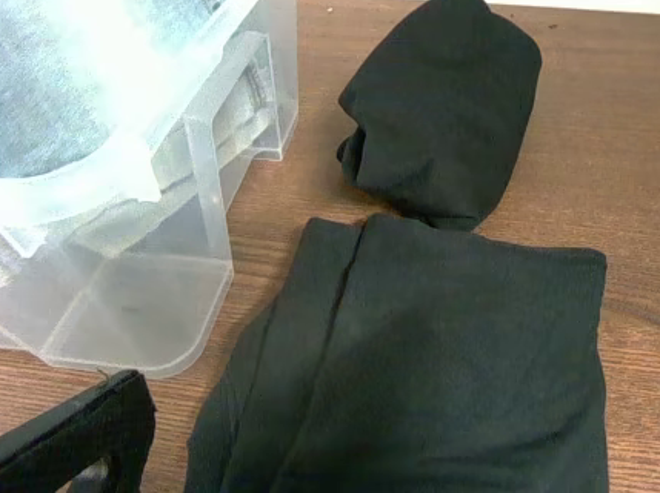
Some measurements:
### Estimate the distance from the fingertips to the flat black garment at pixel (x=439, y=357). [centimeters] Roughly is fine.
around 14 centimetres

